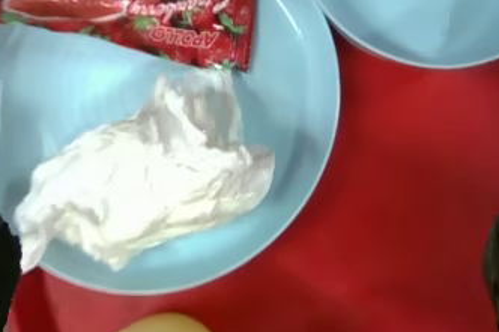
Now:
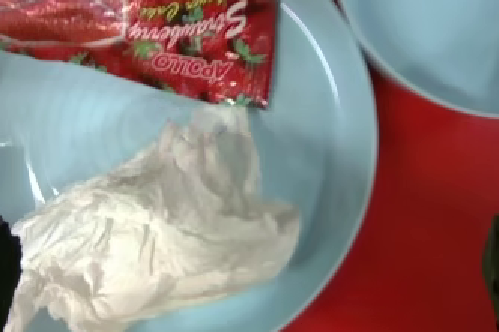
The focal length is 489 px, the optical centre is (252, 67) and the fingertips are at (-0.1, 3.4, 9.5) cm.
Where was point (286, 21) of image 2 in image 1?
out of view
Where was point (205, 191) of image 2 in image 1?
[193, 128]
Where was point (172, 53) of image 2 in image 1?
[166, 26]
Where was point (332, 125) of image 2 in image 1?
[304, 84]
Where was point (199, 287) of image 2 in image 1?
[190, 215]
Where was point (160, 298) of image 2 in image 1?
[158, 223]
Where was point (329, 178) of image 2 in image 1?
[302, 128]
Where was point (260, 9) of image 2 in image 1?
out of view
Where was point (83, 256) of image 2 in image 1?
[94, 191]
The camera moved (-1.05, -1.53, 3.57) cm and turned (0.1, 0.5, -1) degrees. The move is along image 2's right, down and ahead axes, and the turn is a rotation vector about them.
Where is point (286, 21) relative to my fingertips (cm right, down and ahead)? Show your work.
In image 1: out of view, so can't triangulate
Depth by eye ≈ 21.6 cm
Right of the camera = (x − centre x) × depth ÷ focal length = (286 − 252) × 21.6 ÷ 489 = 1.5 cm
Down from the camera = (y − centre y) × depth ÷ focal length = (21 − 67) × 21.6 ÷ 489 = -2.0 cm
From the fingertips = (right, down, depth) − fingertips = (1.5, -2.0, 21.6) − (-0.1, 3.4, 9.5) = (1.6, -5.4, 12.1) cm
Between the fingers? no
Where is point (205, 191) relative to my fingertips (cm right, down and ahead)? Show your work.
In image 1: (193, 128)
Lens distortion: small
Corrected for the turn = (193, 128) rotated by (-0.1, -0.5, 1) degrees = (188, 128)
Shift in y = 128 − 191 = -63 px
Pixels from centre = 128 − 67 = 61 px
Depth = (focal length × move down − pixels from centre × move ahead) ÷ shift = (489 × (-1.53) − 61 × 3.57) ÷ (-63) = (-748.17 − 217.77) ÷ (-63) = -965.94 ÷ (-63) = 15.3 cm
Right of the camera = (x − centre x) × depth ÷ focal length = (205 − 252) × 15.3 ÷ 489 = -1.5 cm
Down from the camera = (y − centre y) × depth ÷ focal length = (191 − 67) × 15.3 ÷ 489 = 3.9 cm
From the fingertips = (right, down, depth) − fingertips = (-1.5, 3.9, 15.3) − (-0.1, 3.4, 9.5) = (-1.4, 0.5, 5.8) cm
Between the fingers? no
